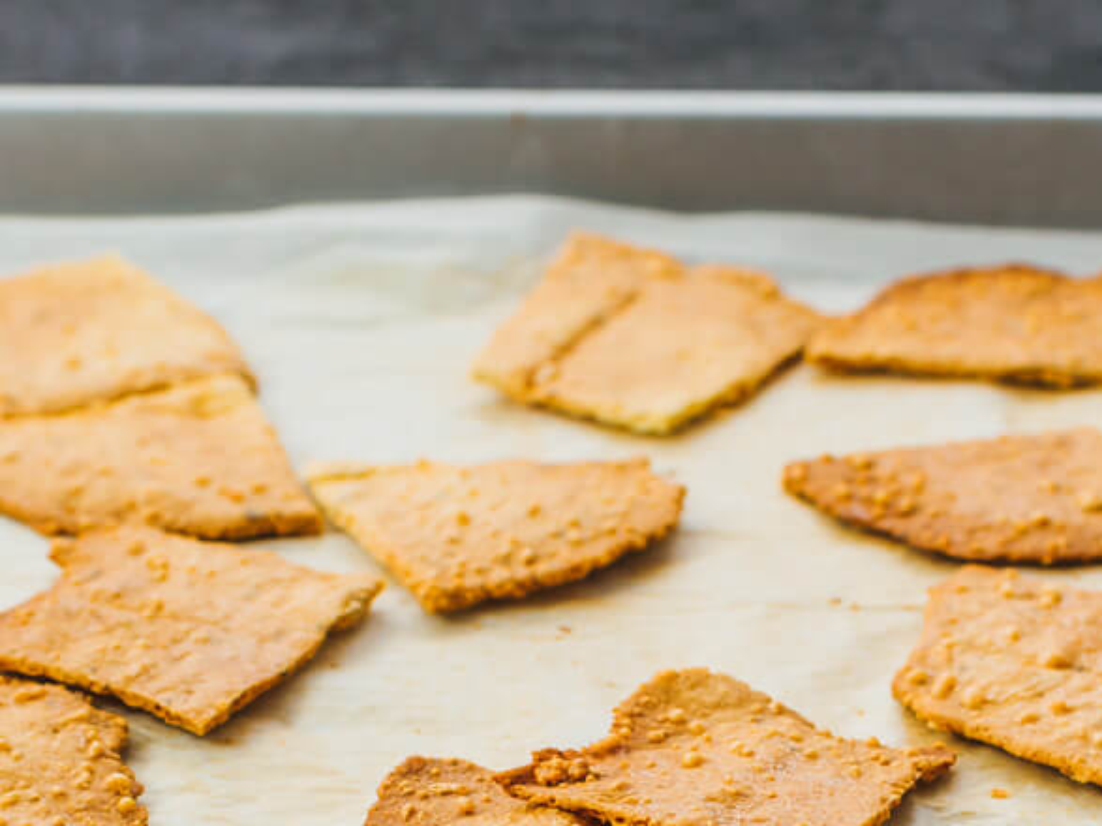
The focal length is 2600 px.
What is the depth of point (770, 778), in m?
0.48
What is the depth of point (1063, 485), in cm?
56.6
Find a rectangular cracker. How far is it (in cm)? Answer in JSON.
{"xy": [727, 774], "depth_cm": 48.0}
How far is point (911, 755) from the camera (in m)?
0.49
